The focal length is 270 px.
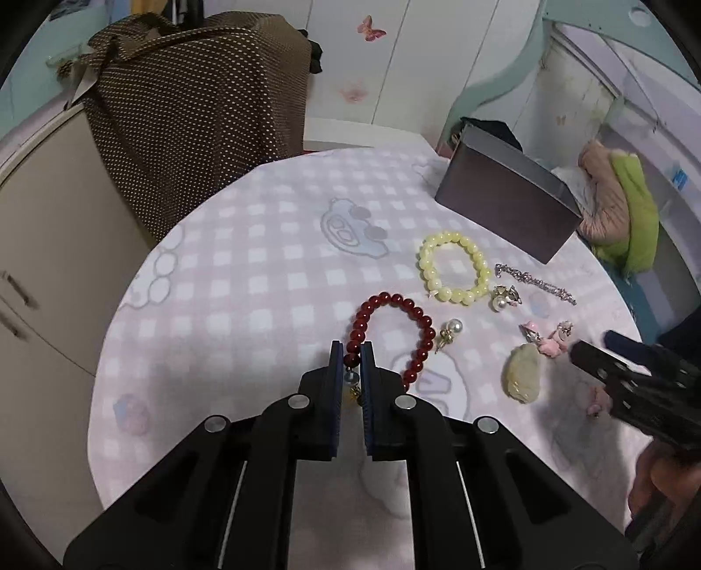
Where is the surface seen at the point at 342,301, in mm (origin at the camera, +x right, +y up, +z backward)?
(-5, -12, -161)

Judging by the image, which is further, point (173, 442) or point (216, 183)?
point (216, 183)

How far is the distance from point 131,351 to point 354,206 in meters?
0.196

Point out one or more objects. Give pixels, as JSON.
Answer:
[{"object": "beige cabinet", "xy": [47, 245]}]

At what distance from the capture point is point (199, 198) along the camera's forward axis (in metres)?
0.561

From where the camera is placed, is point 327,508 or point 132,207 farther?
point 132,207

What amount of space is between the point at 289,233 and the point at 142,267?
0.111m

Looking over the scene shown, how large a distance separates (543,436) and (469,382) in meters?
0.074

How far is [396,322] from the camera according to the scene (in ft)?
0.521

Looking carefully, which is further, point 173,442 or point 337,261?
point 337,261

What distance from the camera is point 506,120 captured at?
109.9cm

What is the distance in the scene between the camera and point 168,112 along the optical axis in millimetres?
392

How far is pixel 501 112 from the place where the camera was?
3.478ft

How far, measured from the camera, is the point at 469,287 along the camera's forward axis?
0.616 feet

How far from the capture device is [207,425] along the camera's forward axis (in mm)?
58

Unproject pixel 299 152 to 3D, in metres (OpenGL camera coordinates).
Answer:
(-0.182, 0.455, -0.858)

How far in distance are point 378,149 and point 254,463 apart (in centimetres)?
32.0

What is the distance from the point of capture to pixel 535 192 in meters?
0.188
